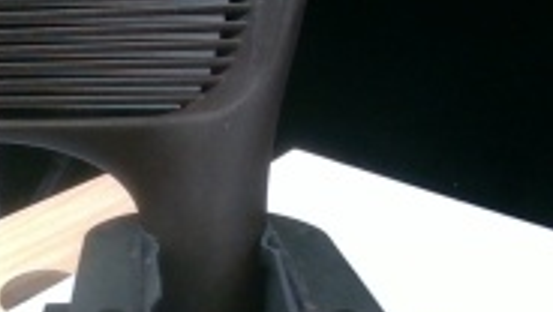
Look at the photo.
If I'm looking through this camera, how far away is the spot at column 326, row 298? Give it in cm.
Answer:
~8.4 centimetres
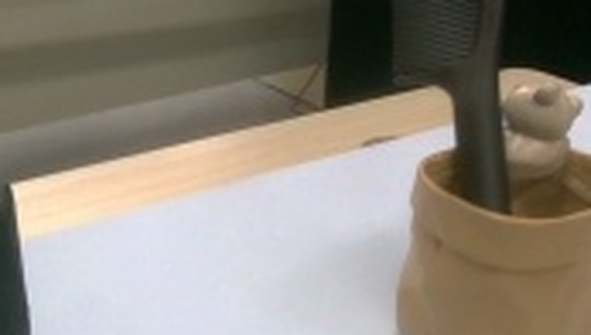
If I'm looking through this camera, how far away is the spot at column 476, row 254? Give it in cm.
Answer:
~24.9 centimetres
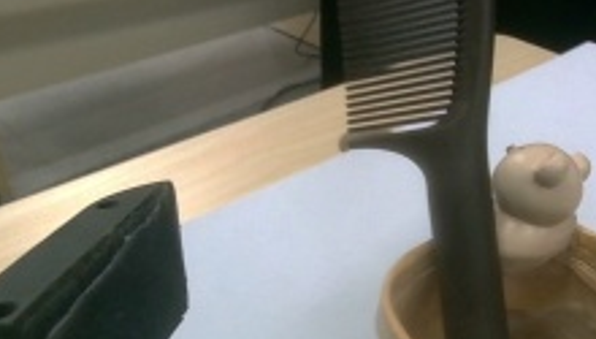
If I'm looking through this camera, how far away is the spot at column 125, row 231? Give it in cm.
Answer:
~8.4 centimetres
